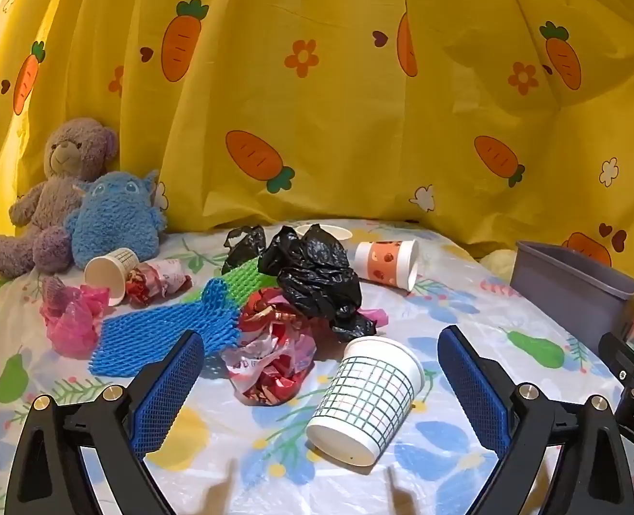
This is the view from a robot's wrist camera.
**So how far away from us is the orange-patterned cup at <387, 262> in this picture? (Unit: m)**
0.377 m

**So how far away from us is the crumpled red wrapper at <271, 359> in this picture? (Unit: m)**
0.210 m

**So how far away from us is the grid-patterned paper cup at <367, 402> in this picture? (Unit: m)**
0.160 m

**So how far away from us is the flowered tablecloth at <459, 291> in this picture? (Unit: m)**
0.389 m

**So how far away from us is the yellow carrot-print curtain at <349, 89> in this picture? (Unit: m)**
0.457 m

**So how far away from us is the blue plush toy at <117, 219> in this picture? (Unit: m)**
0.404 m

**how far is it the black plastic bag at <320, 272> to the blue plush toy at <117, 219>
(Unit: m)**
0.379 m

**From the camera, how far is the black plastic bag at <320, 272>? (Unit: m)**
0.247 m

